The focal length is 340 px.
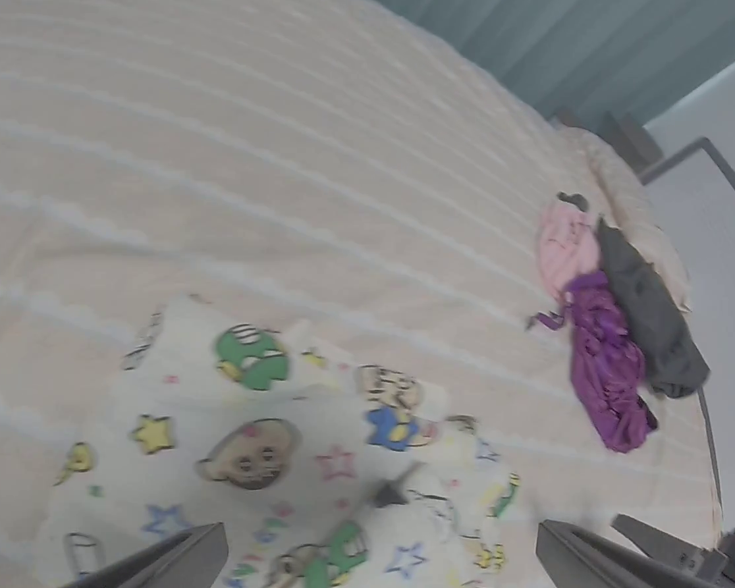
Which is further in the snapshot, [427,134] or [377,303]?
[427,134]

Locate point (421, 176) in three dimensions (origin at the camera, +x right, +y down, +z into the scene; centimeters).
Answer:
(7.2, -16.3, 46.8)

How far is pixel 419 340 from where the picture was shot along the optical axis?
32.0 centimetres

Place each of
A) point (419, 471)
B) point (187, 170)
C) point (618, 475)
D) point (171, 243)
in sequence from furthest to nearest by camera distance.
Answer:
point (618, 475)
point (187, 170)
point (171, 243)
point (419, 471)

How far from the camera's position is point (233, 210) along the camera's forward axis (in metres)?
0.296

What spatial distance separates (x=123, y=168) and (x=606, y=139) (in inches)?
74.30

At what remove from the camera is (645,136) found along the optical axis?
4.190 feet

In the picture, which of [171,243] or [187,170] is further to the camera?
[187,170]

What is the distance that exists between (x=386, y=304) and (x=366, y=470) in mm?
165

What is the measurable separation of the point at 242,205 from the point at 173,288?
10.4 cm

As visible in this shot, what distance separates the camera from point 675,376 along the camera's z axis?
463mm

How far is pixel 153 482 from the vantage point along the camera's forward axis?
0.460ft

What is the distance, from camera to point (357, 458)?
0.634 feet

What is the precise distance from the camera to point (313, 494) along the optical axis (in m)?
0.171

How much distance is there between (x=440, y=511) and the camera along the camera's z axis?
0.599 feet

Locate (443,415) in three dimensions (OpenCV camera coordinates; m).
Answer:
(0.059, 0.093, 0.250)

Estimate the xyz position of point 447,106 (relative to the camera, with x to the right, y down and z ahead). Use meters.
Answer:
(0.158, -0.389, 0.665)

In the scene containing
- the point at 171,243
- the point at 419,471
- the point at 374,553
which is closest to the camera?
the point at 374,553

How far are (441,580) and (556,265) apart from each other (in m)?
0.484

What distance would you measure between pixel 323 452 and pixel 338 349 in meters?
0.103

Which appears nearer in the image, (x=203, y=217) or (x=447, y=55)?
(x=203, y=217)

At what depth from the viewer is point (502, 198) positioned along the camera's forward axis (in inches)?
22.36

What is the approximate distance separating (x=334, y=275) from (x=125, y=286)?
171 millimetres
